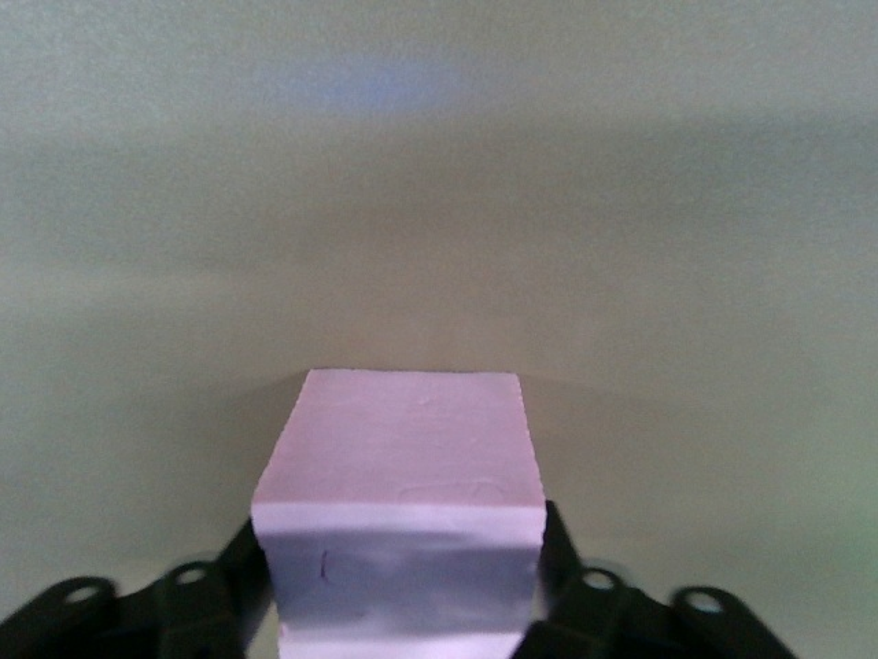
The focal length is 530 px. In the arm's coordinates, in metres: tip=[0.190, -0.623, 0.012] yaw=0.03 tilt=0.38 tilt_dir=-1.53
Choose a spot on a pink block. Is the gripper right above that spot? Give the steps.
Pink block: at (398, 481)
Going straight down, the gripper lands at: (412, 492)
Error right in the picture ≈ 0.001 m
Error up in the picture ≈ 0.049 m
Picture right, in the arm's axes = (cos(yaw), sin(yaw)) = (cos(0.03), sin(0.03)) = (1.000, 0.030)
Picture up, in the arm's axes = (-sin(yaw), cos(yaw)) = (-0.030, 1.000)
Move = error right * picture right + error up * picture up = 0.001 * (1.000, 0.030) + 0.049 * (-0.030, 1.000) = (0.000, 0.049) m
Target = tip + move = (0.190, -0.623) + (0.000, 0.049) = (0.190, -0.574) m
Distance to move = sqrt(0.000^2 + 0.049^2) = 0.049 m
Lined up (within 0.02 m)? 0.049 >= 0.02, so no
